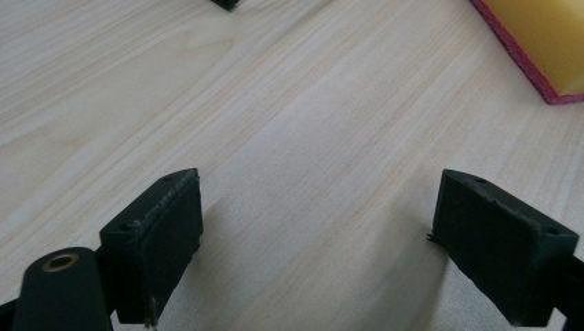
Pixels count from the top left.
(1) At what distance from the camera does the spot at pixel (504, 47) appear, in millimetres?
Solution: 150 millimetres from the camera.
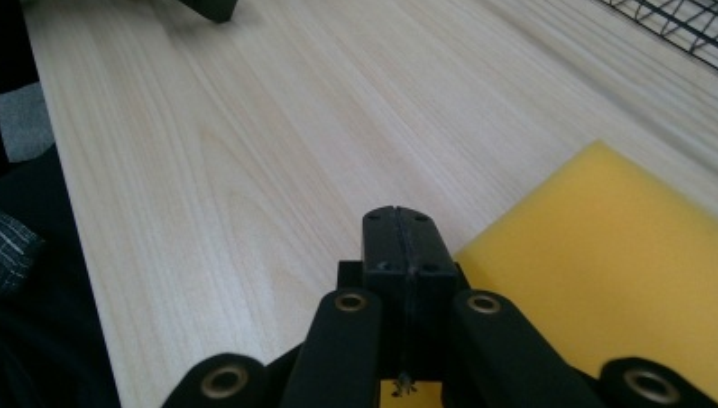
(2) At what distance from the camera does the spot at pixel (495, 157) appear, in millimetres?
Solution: 156 millimetres from the camera.
